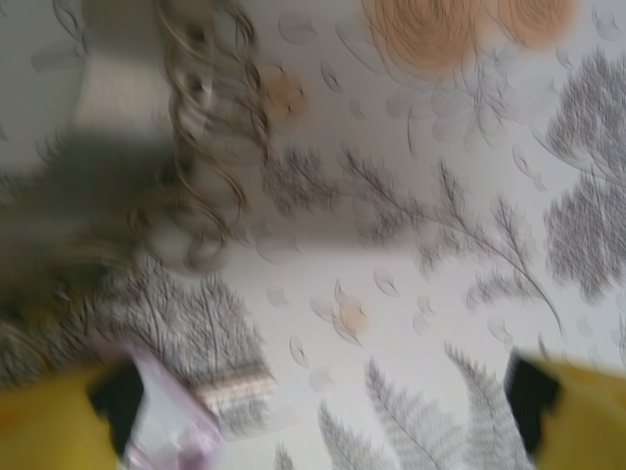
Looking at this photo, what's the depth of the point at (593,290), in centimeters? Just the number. 15.0
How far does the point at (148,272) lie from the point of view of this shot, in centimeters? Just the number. 9.6
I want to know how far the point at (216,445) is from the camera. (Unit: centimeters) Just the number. 10.8
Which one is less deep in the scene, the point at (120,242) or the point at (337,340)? point at (120,242)
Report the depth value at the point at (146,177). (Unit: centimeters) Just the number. 9.2
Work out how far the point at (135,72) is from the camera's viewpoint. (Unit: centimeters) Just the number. 8.9
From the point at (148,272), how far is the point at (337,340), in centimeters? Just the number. 5.8
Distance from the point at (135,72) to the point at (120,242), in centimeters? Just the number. 4.0
